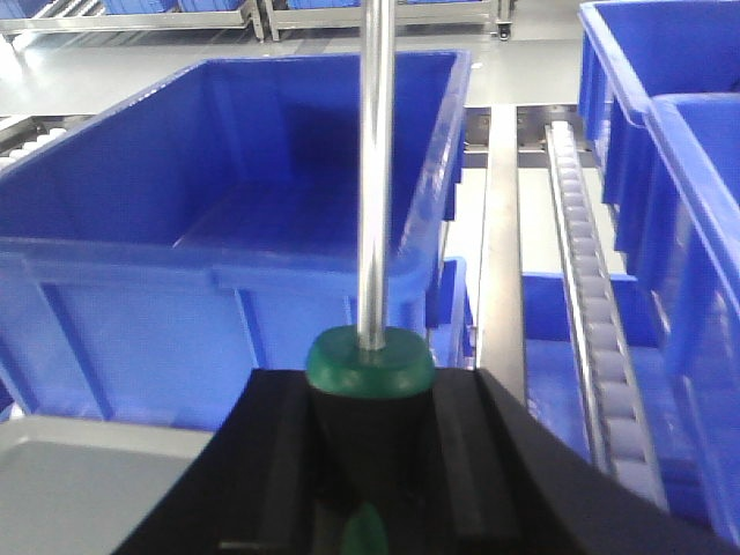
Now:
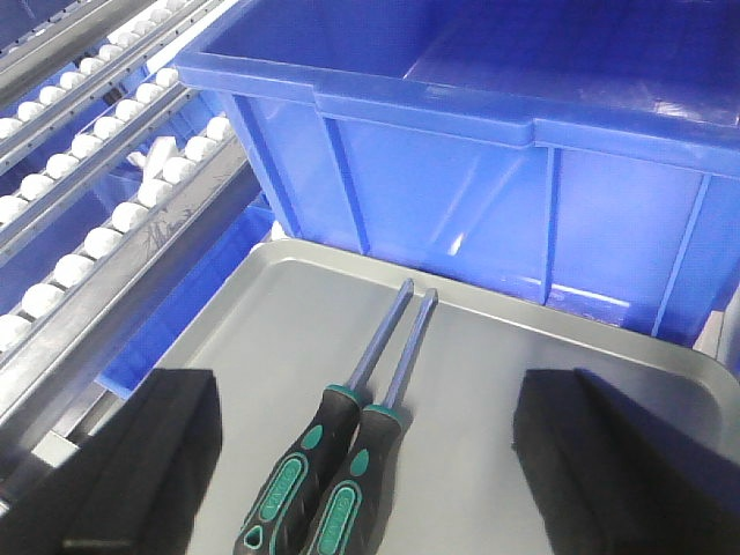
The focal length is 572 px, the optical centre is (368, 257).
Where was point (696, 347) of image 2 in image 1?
hidden
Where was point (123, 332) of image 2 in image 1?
out of view
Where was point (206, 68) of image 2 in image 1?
out of view
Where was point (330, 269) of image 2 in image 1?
[71, 445]
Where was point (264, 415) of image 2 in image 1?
out of view
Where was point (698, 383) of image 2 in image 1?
hidden
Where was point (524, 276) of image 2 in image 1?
hidden
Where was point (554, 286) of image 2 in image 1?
hidden
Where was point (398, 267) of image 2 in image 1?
[141, 429]
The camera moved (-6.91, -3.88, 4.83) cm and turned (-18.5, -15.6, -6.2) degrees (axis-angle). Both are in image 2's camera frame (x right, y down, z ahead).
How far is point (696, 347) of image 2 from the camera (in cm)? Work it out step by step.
In image 1: hidden, so can't triangulate
Depth by eye: about 34.7 cm
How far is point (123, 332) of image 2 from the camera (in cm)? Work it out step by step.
In image 1: out of view, so can't triangulate
Depth by eye: about 46.0 cm
